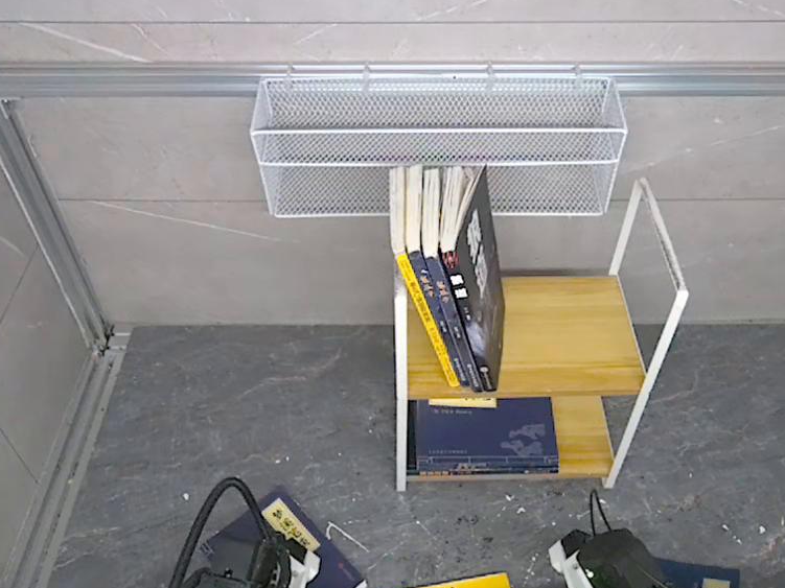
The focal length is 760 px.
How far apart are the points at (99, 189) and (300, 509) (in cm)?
53.7
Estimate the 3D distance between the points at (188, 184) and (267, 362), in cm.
28.9
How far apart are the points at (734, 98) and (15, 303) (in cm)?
98.7
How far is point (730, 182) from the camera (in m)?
1.073
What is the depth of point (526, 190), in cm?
98.8
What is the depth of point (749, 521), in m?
1.014
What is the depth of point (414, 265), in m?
0.744
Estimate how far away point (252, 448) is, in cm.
109.0
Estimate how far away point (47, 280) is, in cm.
114.5
